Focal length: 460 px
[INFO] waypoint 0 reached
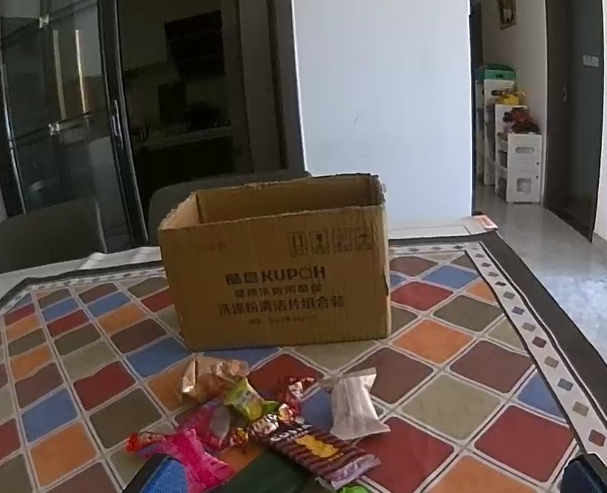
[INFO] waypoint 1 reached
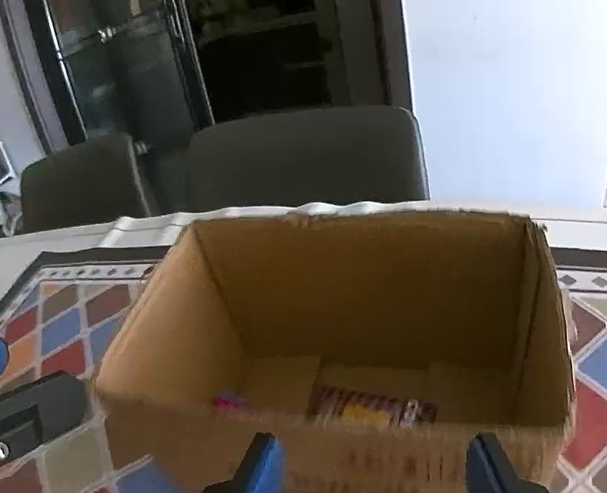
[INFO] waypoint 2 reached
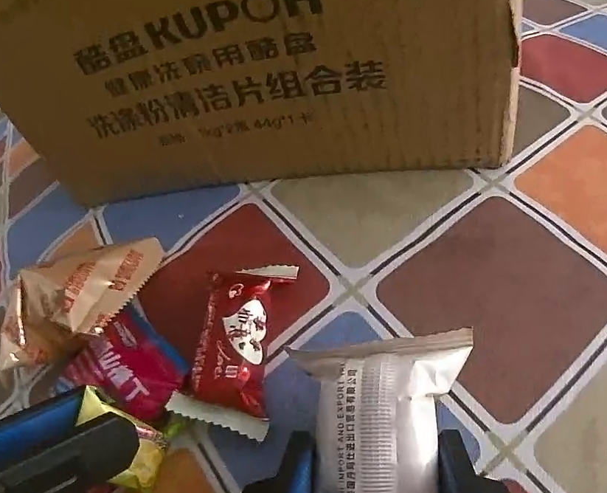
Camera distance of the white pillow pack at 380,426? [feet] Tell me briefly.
Maybe 0.3 ft.
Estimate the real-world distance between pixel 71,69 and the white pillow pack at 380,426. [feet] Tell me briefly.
0.6 ft or so.
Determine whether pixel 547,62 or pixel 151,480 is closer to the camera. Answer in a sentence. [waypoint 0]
I'd say pixel 151,480.
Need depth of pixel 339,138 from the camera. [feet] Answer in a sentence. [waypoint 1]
It's 2.1 ft away.
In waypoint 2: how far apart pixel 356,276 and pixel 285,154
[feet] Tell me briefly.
About 0.2 ft, straight-line.
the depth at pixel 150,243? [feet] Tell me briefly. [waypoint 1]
2.2 ft or so.
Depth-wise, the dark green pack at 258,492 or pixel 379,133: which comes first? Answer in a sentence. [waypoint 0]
The closer one is the dark green pack at 258,492.
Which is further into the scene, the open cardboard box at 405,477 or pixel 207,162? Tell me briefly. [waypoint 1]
Looks like pixel 207,162.
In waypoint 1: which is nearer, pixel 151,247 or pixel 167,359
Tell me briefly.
Looks like pixel 167,359.
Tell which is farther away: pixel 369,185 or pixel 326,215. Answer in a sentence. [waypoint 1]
Pixel 369,185 lies farther out.
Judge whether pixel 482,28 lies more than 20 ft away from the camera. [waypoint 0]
No
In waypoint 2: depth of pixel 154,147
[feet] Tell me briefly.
Depth: 0.7 ft.
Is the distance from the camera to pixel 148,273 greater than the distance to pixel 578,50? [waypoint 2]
No
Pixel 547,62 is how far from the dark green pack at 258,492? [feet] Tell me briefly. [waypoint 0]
Best guess: 12.1 ft.
